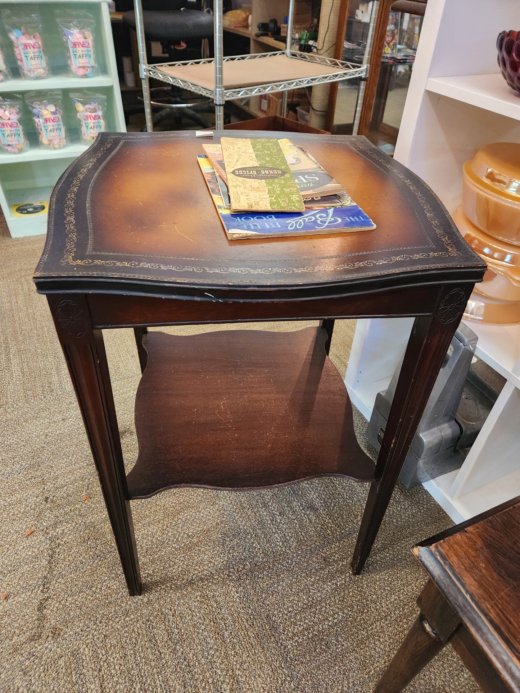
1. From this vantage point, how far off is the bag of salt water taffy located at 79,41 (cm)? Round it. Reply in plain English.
The range from the camera to the bag of salt water taffy located at 79,41 is 167 cm.
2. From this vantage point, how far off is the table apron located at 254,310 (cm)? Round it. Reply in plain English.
The range from the camera to the table apron located at 254,310 is 66 cm.
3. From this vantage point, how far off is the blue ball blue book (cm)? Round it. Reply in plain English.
The range from the camera to the blue ball blue book is 72 cm.
